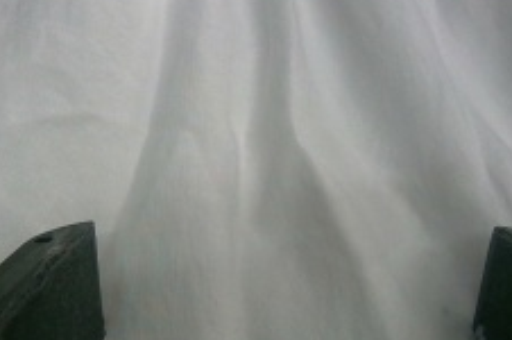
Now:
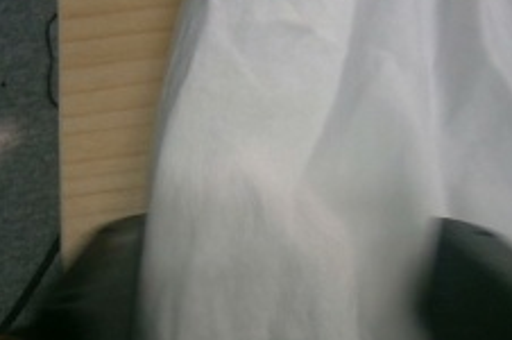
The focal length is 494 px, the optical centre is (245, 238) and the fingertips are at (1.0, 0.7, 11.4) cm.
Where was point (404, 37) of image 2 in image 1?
[208, 108]
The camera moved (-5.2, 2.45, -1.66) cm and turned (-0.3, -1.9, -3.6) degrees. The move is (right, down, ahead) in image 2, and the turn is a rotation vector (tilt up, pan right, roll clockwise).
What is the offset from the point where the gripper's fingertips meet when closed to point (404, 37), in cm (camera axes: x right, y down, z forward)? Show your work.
In image 1: (208, 108)
Lens distortion: small
With the camera's turn undone = (208, 108) rotated by (0.3, 1.9, 3.6) degrees = (233, 104)
Parallax in x = 233 - 404 = -171 px
Pixels from centre = 233 - 245 = -12 px
Depth = (focal length * move right - pixels from centre * move ahead) / parallax = (494 * (-5.2) - (-12) * (-1.66)) / (-171) = (-2568.8 - 19.92) / (-171) = -2588.72 / (-171) = 15.1 cm
Right of the camera = (x - centre x) * depth / focal length = (404 - 245) * 15.1 / 494 = 4.9 cm
Down from the camera = (y - centre y) * depth / focal length = (37 - 238) * 15.1 / 494 = -6.1 cm
Offset = (right, down, depth) - fingertips = (4.9, -6.1, 15.1) - (1.0, 0.7, 11.4) = (3.9, -6.8, 3.7) cm
Between the fingers? no
